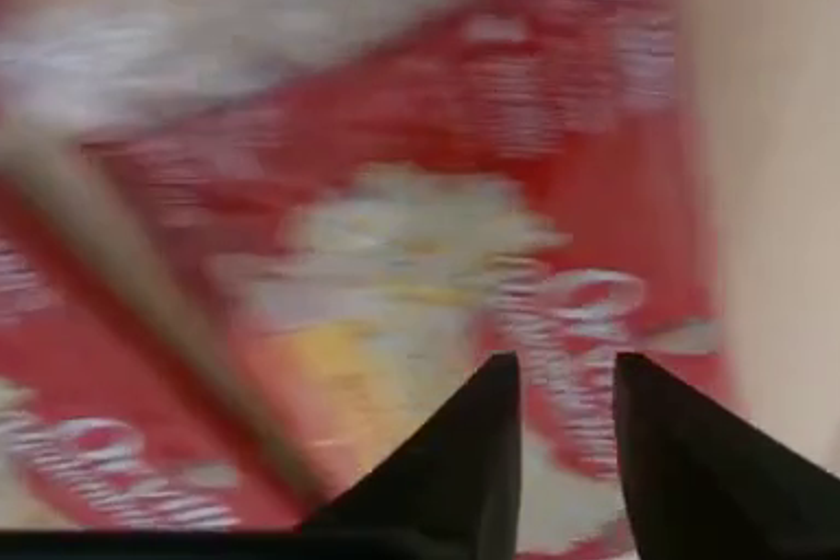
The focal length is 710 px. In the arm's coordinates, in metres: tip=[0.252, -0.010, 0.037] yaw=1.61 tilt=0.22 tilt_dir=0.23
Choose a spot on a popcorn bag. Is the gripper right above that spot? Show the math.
Popcorn bag: pixel (9, 414)
Where the gripper would land: (552, 254)
Offset right in the picture ≈ -0.120 m
Offset up in the picture ≈ -0.039 m
Picture right, in the arm's axes = (cos(yaw), sin(yaw)) = (cos(1.61), sin(1.61)) = (-0.039, 0.999)
Picture up, in the arm's axes = (-sin(yaw), cos(yaw)) = (-0.999, -0.039)
Move = offset right × picture right + offset up × picture up = -0.120 × (-0.039, 0.999) + (-0.039) × (-0.999, -0.039) = (0.044, -0.118) m
Target = tip + move = (0.252, -0.010) + (0.044, -0.118) = (0.296, -0.128) m
Length of the move = √(0.044² + (-0.118)²) = 0.126 m
Lined up (within 0.02 m)? 0.126 ≥ 0.02, so no
